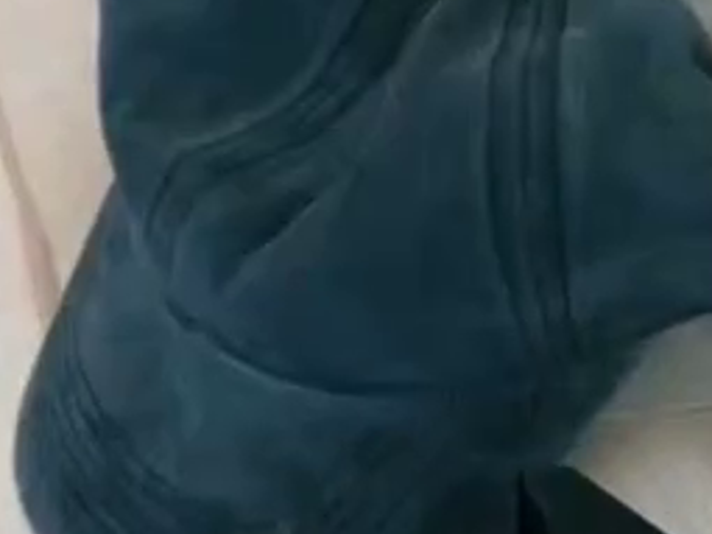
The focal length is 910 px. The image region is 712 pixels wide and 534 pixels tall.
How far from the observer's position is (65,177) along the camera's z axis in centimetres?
31.9

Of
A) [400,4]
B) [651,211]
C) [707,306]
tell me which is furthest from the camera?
[400,4]

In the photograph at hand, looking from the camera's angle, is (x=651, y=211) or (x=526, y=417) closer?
(x=651, y=211)

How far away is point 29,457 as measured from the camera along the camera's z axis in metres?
0.25

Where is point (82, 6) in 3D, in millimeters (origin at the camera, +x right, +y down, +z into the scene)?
(-100, -95, 351)

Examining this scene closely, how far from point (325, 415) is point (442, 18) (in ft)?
0.29

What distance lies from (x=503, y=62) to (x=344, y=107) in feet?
0.16

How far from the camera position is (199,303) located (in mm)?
199

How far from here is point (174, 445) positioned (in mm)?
217

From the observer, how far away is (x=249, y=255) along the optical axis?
0.19m

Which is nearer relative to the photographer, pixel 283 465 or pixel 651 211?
pixel 651 211

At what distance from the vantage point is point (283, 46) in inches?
8.27

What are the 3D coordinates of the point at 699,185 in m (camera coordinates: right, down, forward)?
(0.058, -0.013, 0.149)

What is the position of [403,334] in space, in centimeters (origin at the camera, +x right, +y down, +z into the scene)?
(1.0, 1.4, 18.0)

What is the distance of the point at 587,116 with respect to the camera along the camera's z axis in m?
0.15

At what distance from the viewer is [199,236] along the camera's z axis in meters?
0.19

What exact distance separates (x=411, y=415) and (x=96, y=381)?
0.282ft

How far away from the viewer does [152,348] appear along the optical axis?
0.733 ft

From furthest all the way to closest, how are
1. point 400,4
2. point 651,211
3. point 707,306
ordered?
1. point 400,4
2. point 707,306
3. point 651,211

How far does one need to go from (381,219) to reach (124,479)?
10.5 centimetres

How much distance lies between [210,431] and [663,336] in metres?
0.11

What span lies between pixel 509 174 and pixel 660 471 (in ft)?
0.35

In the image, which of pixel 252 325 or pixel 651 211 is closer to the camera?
pixel 651 211
